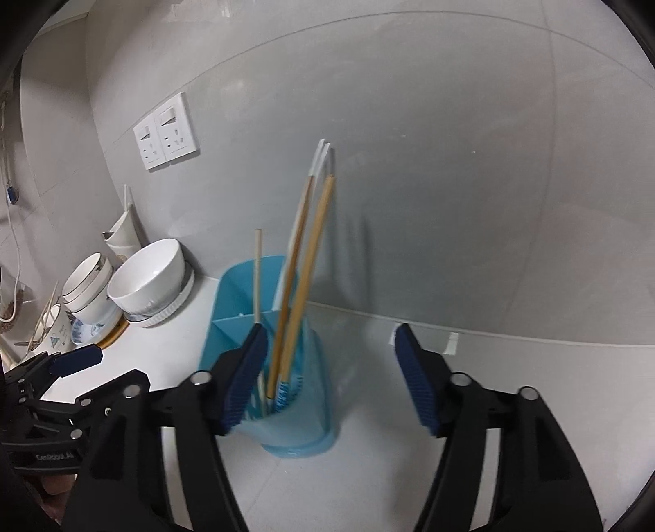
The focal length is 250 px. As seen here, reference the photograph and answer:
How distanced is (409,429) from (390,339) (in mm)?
118

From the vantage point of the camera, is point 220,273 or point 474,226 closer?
point 474,226

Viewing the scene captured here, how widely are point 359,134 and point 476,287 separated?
193 mm

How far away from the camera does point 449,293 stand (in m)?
0.257

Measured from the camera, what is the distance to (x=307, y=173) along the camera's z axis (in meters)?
0.236

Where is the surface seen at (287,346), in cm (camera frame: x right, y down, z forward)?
(-3.5, 5.9, 17.9)

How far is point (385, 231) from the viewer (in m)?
0.243

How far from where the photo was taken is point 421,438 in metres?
0.193

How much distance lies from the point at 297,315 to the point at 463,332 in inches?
8.67

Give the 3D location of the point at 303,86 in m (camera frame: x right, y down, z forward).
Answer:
(-0.027, -0.158, 0.179)

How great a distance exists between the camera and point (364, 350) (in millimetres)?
290

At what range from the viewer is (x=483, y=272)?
22.3 cm

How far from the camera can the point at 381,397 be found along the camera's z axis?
0.784 ft

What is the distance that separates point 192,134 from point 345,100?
205 mm

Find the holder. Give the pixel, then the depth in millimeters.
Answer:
(311, 395), 146 millimeters

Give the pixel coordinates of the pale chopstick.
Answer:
(257, 274)

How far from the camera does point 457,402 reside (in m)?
0.066

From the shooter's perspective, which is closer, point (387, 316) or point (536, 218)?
point (536, 218)

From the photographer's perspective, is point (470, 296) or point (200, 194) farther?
point (200, 194)
